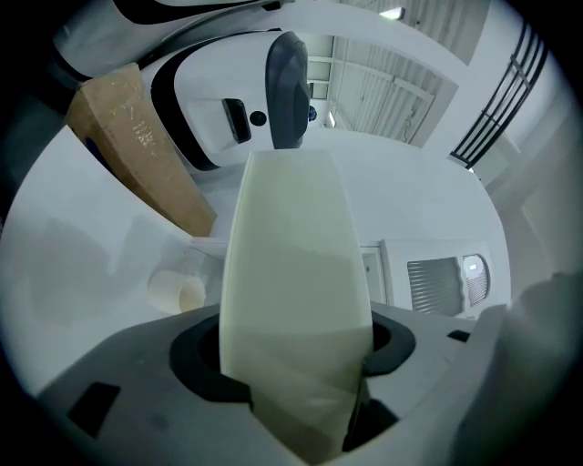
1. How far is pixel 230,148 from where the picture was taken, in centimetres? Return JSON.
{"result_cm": 43.8}
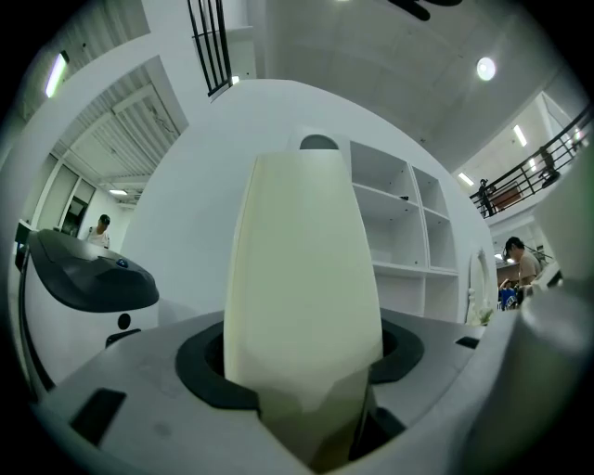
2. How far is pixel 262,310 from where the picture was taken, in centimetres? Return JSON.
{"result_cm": 6.9}
